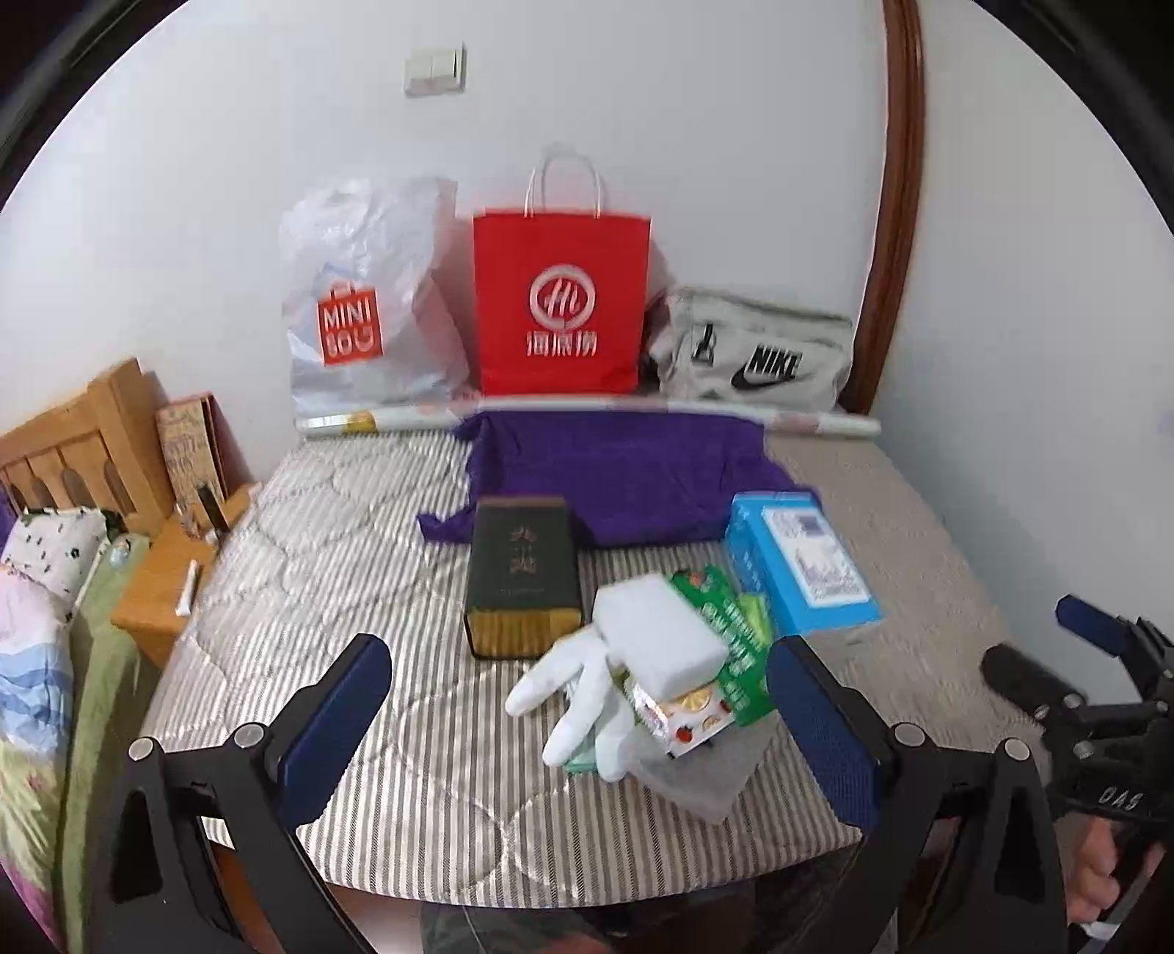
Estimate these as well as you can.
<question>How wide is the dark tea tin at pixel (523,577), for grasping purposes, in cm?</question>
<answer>It's about 7.8 cm across.</answer>
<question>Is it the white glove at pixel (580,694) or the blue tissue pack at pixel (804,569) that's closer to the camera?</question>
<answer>The closer one is the white glove.</answer>
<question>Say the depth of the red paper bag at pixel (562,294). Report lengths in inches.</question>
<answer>Around 21.4 in.</answer>
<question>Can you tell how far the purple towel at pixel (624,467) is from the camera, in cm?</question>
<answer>I'd estimate 51.6 cm.</answer>
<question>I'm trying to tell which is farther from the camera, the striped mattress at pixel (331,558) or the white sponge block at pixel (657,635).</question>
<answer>Probably the striped mattress.</answer>
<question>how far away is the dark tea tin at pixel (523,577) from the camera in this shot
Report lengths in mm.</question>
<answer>Maybe 306 mm.</answer>
